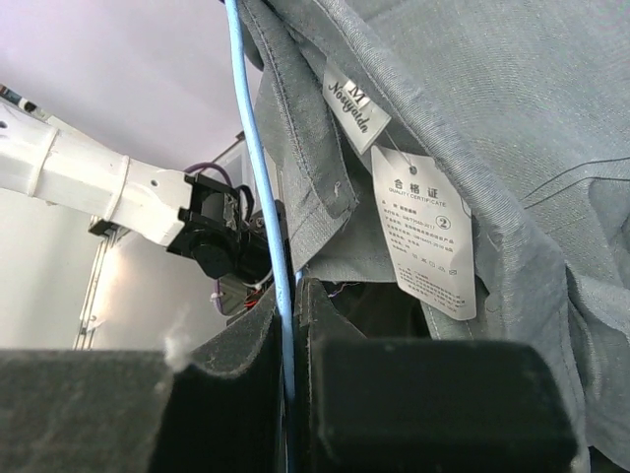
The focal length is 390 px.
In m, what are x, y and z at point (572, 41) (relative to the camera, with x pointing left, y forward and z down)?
(-0.154, 0.229, -0.119)

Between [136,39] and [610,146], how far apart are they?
0.59m

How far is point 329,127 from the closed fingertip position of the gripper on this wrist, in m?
0.07

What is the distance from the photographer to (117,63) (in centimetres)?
57.0

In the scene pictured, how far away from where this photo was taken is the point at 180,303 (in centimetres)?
60.0

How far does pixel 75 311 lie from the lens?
86.2cm

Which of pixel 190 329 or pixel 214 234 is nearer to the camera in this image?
pixel 214 234

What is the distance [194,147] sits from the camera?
0.71 m

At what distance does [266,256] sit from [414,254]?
285 mm

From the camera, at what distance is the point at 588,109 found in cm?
21.2

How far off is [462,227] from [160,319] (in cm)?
56.5

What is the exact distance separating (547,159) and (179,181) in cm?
31.9

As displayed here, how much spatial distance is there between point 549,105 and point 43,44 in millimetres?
638

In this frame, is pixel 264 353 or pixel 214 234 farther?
pixel 214 234

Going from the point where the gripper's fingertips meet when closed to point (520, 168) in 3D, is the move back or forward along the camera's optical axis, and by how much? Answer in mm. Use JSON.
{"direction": "forward", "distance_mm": 50}

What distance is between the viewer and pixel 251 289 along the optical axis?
0.49 meters

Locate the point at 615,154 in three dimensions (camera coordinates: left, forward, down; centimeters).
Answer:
(-15.4, 19.6, -4.4)

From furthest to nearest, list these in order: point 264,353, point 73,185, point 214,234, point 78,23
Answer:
point 78,23 → point 214,234 → point 73,185 → point 264,353

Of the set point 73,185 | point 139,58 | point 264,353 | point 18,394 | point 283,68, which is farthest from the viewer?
point 139,58

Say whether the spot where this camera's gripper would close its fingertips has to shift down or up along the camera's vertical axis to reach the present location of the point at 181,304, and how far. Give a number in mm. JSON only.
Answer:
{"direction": "down", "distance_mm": 84}

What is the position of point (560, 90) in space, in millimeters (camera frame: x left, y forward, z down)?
(-140, 219, -86)

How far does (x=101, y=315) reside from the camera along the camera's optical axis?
2.511 ft

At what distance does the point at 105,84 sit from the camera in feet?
1.95

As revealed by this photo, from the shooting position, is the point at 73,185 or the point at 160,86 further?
the point at 160,86

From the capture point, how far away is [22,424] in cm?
3.0

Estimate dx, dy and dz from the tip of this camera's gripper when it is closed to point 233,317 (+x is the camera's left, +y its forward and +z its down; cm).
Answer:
(9.8, 35.1, 8.3)

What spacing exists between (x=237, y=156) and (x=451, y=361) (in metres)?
0.69
